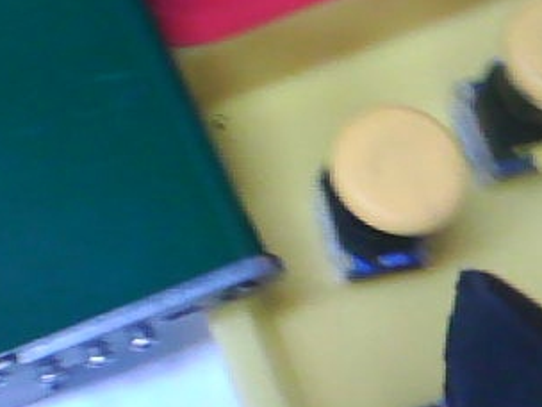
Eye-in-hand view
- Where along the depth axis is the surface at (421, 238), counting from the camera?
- 30.2 centimetres.
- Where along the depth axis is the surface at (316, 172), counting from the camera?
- 33.5 centimetres.
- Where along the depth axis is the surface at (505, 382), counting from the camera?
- 10.6 centimetres.
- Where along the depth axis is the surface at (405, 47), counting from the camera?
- 35.3 centimetres.
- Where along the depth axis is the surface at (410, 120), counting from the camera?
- 26.3 centimetres.
